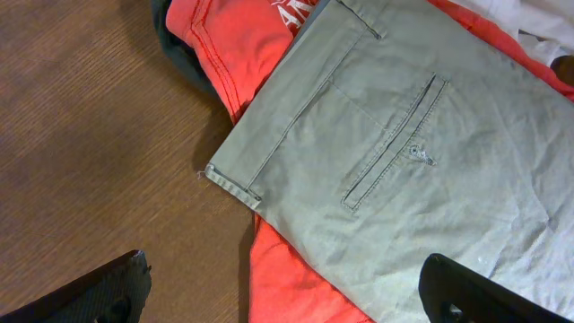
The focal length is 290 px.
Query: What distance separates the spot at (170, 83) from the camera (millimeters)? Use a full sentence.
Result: The spot at (170, 83) has a depth from the camera of 257 mm.
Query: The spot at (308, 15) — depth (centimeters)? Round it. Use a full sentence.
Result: The camera sees the spot at (308, 15) at a depth of 24 cm.
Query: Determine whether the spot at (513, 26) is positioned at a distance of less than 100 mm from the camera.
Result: No
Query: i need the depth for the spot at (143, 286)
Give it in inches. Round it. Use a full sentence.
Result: Measured from the camera, the spot at (143, 286) is 4 in away.
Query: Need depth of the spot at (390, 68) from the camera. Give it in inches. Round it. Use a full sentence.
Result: Along the camera's viewing axis, the spot at (390, 68) is 9 in out.
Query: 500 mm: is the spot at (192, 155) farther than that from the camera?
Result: No
